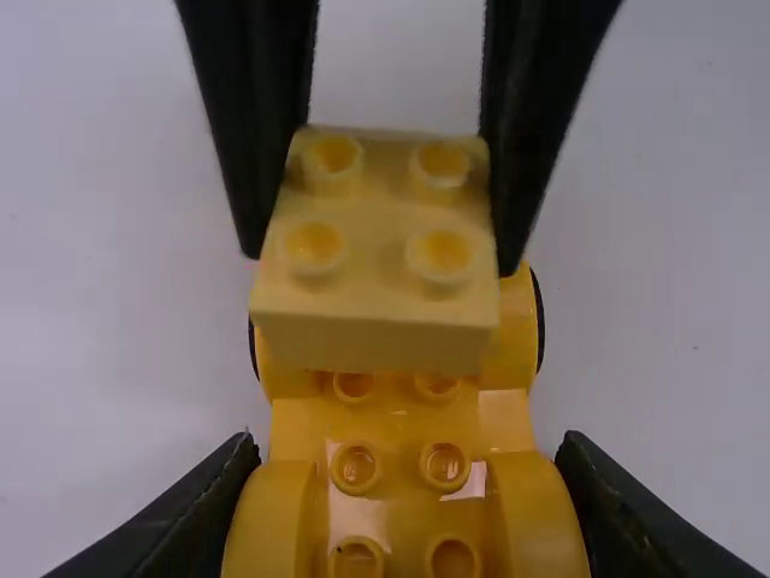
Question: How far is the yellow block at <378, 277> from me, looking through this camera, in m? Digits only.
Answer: 0.068

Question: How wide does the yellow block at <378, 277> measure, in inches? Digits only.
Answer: 1.4

